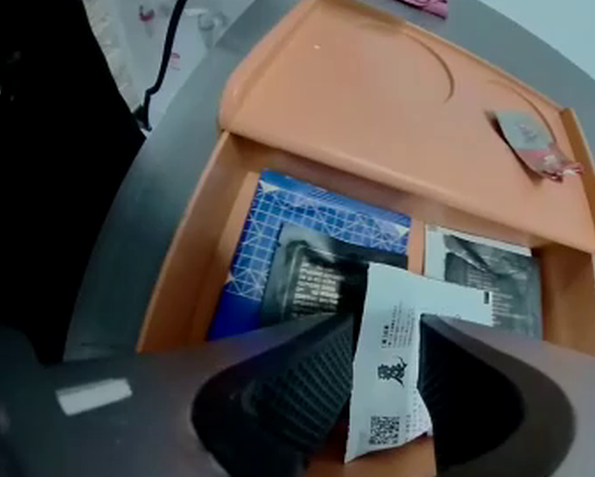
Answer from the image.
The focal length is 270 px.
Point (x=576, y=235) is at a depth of 10.5 centimeters.
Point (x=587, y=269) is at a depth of 11.1 centimeters.
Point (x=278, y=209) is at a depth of 15.4 centimeters.
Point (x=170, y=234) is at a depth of 16.6 centimeters.
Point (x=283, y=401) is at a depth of 7.8 centimeters.
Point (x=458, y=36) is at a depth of 28.5 centimeters.
